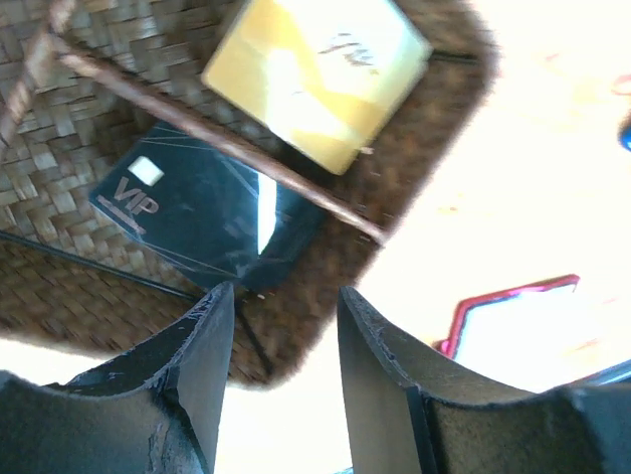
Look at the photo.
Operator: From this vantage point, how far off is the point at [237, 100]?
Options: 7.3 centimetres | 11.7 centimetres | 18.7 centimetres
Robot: 18.7 centimetres
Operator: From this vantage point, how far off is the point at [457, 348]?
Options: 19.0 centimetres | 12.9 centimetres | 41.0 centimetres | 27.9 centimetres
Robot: 41.0 centimetres
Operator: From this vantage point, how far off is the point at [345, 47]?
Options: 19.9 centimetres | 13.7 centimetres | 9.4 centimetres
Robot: 19.9 centimetres
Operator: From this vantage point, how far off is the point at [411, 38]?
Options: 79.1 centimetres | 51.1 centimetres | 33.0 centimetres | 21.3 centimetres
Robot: 21.3 centimetres
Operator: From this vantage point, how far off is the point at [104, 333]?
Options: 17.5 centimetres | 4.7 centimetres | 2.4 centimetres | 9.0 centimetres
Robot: 17.5 centimetres
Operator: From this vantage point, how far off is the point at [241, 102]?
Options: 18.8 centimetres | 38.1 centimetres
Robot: 18.8 centimetres
